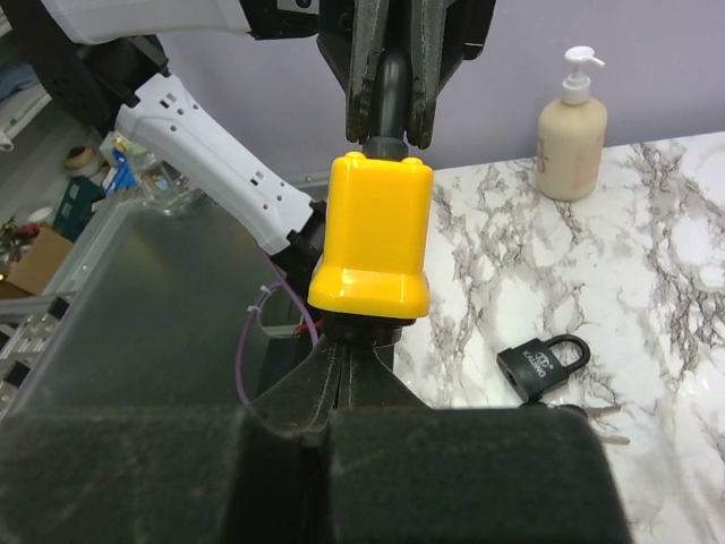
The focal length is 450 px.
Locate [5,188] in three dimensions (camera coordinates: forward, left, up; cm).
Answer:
(226.4, 185.7, 44.1)

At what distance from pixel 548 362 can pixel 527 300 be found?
9.7 cm

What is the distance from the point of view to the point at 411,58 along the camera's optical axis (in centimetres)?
10.1

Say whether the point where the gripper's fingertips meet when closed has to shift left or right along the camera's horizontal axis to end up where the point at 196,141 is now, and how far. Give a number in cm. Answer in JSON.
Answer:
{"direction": "left", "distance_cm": 15.0}

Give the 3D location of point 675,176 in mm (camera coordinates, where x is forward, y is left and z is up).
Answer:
(583, -412, 130)

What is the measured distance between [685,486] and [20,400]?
793 mm

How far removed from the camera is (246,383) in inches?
21.36

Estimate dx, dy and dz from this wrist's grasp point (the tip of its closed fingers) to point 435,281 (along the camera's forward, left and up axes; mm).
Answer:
(422, -96, 10)

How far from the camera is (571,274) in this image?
0.53 metres

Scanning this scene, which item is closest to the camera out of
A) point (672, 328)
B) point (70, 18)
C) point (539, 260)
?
point (70, 18)

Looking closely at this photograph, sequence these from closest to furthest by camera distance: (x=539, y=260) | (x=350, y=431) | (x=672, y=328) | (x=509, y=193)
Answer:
(x=350, y=431)
(x=672, y=328)
(x=539, y=260)
(x=509, y=193)

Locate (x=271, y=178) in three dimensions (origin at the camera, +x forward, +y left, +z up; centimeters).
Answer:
(45.1, 9.5, 9.7)

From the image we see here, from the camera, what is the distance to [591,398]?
1.420 feet

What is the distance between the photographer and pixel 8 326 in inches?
28.46

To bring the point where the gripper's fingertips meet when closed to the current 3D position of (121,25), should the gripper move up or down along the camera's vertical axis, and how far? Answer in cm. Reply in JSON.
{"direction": "up", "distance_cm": 19.9}

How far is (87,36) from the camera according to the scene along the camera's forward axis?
332 millimetres

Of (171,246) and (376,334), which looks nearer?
(376,334)

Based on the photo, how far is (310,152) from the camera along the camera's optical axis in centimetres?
75.9

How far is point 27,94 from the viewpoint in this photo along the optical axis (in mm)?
2103

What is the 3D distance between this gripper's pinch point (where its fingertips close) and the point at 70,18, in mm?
342

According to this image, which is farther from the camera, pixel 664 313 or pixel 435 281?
pixel 435 281

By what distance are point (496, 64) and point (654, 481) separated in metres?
0.52

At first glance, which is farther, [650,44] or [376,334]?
[650,44]

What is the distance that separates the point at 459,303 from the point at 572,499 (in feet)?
1.71

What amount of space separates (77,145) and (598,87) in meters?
2.92

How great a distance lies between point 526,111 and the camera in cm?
65.8

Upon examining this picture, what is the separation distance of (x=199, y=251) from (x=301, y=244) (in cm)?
34.0
